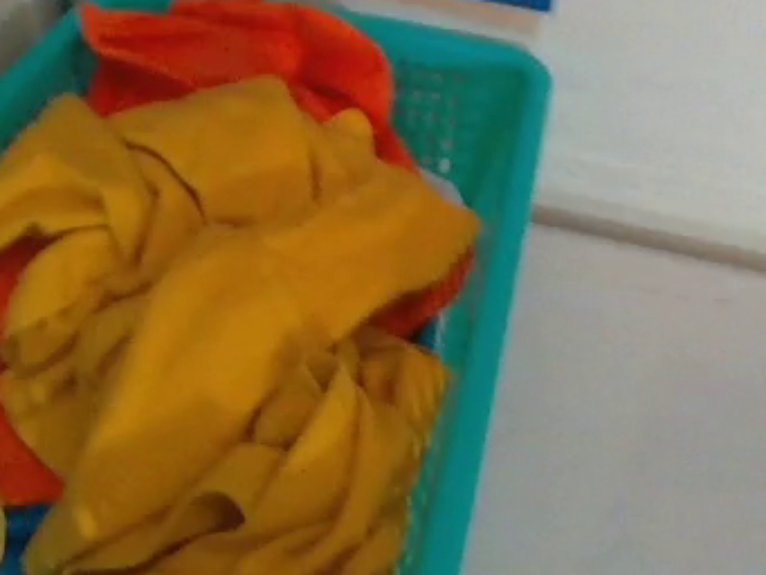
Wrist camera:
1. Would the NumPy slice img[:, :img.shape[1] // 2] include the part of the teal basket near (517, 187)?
No
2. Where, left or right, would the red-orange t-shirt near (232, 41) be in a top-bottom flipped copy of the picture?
Left
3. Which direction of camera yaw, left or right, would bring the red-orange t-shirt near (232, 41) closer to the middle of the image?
Left
